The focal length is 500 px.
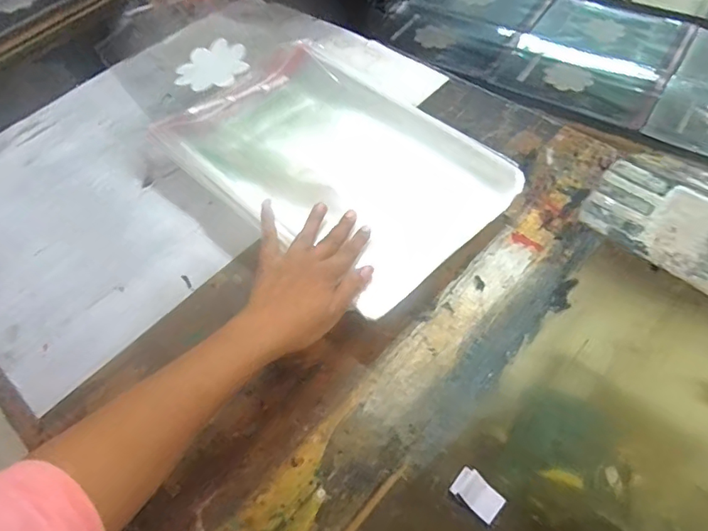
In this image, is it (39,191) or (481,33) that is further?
(481,33)

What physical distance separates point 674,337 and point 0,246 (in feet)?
2.644

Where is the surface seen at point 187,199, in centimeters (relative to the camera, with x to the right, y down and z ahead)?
(-21.8, -8.7, 65.2)

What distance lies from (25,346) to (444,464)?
0.467 meters

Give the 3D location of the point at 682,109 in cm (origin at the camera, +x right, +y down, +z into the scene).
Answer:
(78.9, -37.4, 119.3)

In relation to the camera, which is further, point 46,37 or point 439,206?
point 46,37

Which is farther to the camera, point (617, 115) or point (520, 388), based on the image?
point (617, 115)

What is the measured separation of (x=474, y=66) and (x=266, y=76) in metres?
0.824

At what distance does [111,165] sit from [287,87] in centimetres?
27.4

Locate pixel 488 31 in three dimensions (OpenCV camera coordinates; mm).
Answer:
(394, -689, 1460)

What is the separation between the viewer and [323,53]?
2.441ft

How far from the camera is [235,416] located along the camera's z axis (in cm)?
49.9

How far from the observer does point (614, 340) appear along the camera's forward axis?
1.714 ft

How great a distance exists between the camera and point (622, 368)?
0.511 meters

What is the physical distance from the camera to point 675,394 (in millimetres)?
495

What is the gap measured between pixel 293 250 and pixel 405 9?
51.71 inches

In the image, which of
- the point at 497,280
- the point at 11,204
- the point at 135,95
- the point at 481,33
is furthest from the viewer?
the point at 481,33

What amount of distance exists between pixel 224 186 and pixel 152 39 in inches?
15.32

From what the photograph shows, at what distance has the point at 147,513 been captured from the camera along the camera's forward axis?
453 mm

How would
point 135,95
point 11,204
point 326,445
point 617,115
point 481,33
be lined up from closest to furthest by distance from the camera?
point 326,445 < point 11,204 < point 135,95 < point 617,115 < point 481,33

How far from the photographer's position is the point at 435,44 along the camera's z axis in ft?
4.729

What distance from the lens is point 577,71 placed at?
1.321 metres

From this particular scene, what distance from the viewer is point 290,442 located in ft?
1.593
